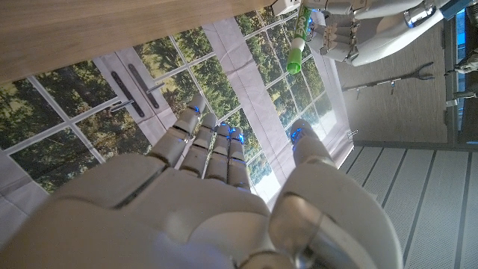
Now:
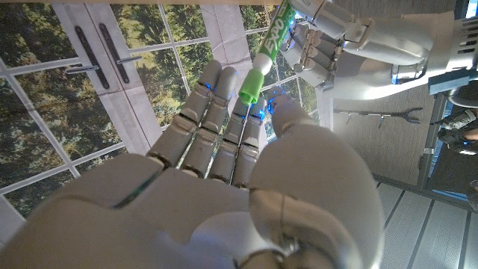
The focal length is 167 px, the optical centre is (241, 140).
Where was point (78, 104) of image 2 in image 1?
[124, 135]
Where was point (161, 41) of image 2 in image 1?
[177, 65]
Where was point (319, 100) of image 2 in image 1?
[325, 82]
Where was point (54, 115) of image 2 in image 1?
[107, 148]
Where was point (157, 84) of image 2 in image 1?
[181, 102]
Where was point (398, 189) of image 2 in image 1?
[428, 151]
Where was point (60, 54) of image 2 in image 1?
[104, 97]
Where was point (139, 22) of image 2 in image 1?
[157, 55]
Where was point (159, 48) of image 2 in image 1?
[176, 72]
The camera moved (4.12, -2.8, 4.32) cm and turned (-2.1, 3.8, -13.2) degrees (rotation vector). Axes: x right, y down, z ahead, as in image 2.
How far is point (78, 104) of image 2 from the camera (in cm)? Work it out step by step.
In image 1: (124, 135)
Lens distortion: small
With the camera's turn undone = (124, 135) rotated by (2.1, -3.8, 13.2) degrees = (111, 99)
Parallax in x = 111 - 78 = 33 px
Pixels from centre = 111 - 241 = -130 px
Depth = (focal length × move right - pixels from centre × move ahead) / parallax = (167 × 4.12 - (-130) × 4.32) / 33 = (688.04 - (-561.6)) / 33 = 1249.64 / 33 = 37.9 cm
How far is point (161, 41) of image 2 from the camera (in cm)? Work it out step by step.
In image 1: (177, 65)
Lens distortion: small, but non-square pixels can throw off triangulation
Depth ≈ 45.8 cm
